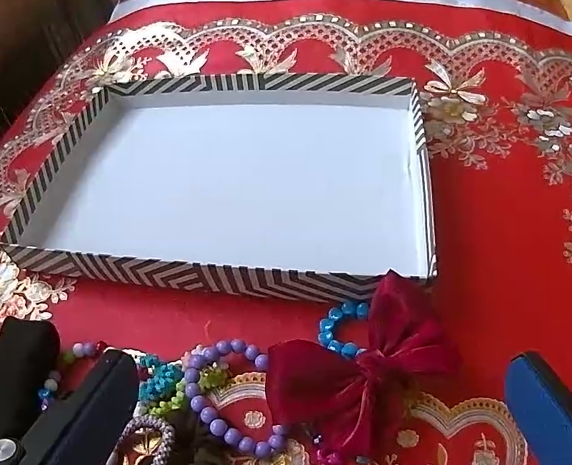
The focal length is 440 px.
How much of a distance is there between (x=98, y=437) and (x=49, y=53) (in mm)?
787

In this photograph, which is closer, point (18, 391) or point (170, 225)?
point (18, 391)

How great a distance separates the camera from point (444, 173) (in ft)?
1.154

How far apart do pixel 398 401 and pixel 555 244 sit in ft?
0.604

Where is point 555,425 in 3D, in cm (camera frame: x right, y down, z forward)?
(5.9, 4.3, 7.8)

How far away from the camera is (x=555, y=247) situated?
11.45 inches

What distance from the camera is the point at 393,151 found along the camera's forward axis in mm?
370

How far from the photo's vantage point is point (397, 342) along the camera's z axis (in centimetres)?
22.7

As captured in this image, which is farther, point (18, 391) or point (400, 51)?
point (400, 51)

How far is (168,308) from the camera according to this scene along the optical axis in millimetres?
295

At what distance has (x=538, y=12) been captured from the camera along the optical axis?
449 mm

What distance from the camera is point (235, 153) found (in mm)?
387

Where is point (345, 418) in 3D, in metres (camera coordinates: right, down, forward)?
(0.030, 0.098, 0.217)

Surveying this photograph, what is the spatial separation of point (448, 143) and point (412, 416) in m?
0.247

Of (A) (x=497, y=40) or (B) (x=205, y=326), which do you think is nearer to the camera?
(B) (x=205, y=326)

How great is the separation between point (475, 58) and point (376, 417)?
0.409 metres

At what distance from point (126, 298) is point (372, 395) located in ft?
0.612

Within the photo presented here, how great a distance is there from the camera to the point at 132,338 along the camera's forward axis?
0.281 m

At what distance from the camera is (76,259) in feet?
0.946

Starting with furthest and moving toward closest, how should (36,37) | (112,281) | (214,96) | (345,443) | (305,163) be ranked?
(36,37)
(214,96)
(305,163)
(112,281)
(345,443)

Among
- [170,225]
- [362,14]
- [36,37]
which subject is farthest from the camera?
[36,37]

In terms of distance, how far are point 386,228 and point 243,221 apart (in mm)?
108

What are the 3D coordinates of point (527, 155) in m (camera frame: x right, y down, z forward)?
(0.220, -0.071, 0.357)
